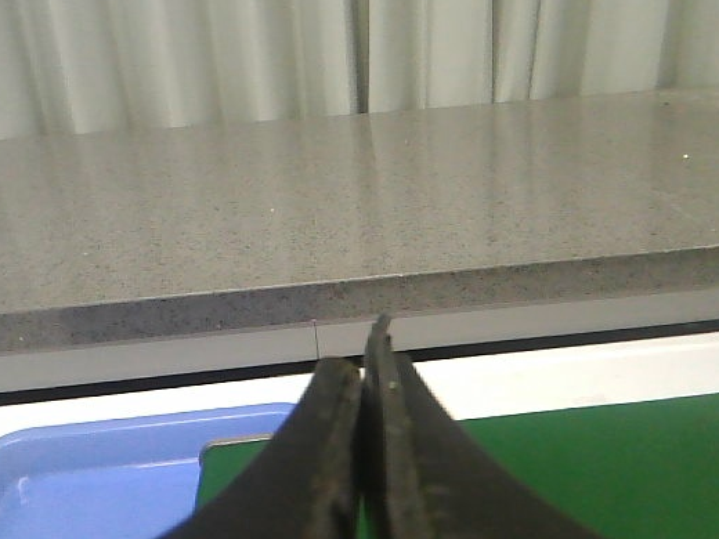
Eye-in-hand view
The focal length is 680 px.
The real-world distance between the spot at x=434, y=445 and the spot at x=667, y=499 is approximately fourteen inches.
Between the spot at x=419, y=397 and the spot at x=566, y=278, the one that lies farther from the camera is the spot at x=566, y=278.
The distance between the lens and the spot at x=227, y=94 is forty-six inches.
